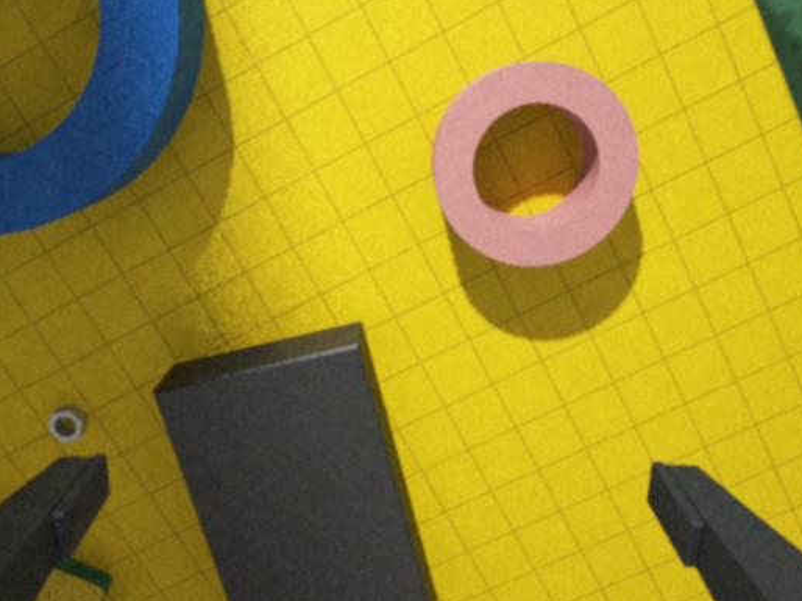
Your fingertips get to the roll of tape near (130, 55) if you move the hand 0.06 m left, 0.07 m up and 0.08 m forward.
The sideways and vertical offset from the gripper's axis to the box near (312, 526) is 0.02 m left and 0.06 m down.
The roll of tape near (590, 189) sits 0.10 m from the gripper's fingertips.
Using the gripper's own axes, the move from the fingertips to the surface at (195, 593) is 0.06 m left, 0.10 m down and 0.10 m forward.
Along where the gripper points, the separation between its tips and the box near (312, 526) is 0.08 m.
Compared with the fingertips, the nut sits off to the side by 0.10 m left.
